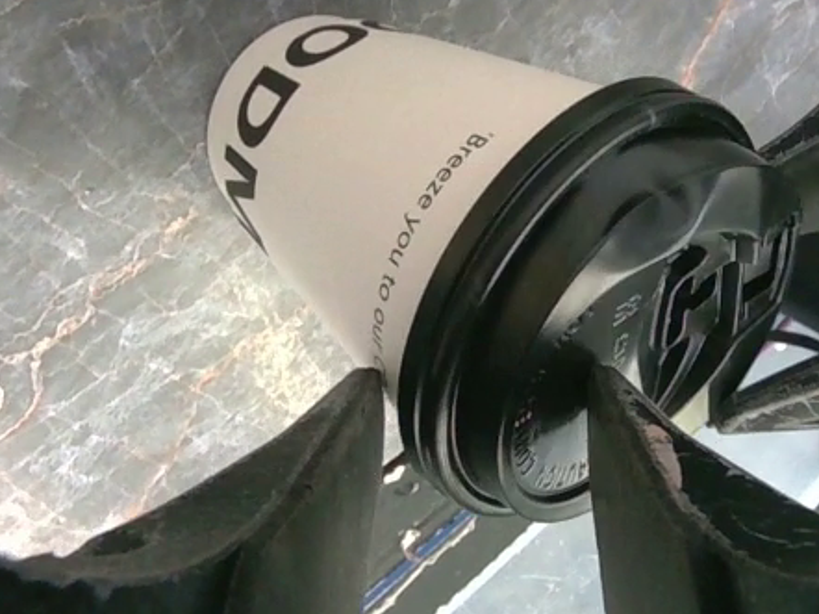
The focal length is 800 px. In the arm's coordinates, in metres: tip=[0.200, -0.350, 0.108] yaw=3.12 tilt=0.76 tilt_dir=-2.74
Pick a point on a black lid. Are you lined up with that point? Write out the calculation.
Black lid: at (617, 253)
Going straight down, the gripper lands at: (480, 382)
Offset right in the picture ≈ 0.010 m
Offset up in the picture ≈ 0.033 m
Picture right, in the arm's axes = (cos(yaw), sin(yaw)) = (cos(3.12), sin(3.12)) = (-1.000, 0.022)
Picture up, in the arm's axes = (-sin(yaw), cos(yaw)) = (-0.022, -1.000)
Move = offset right × picture right + offset up × picture up = 0.010 × (-1.000, 0.022) + 0.033 × (-0.022, -1.000) = (-0.011, -0.033) m
New position = tip + move = (0.200, -0.350) + (-0.011, -0.033) = (0.189, -0.383) m
Length of the move = √((-0.011)² + (-0.033)²) = 0.035 m
Lined up (within 0.02 m)? 0.035 ≥ 0.02, so no
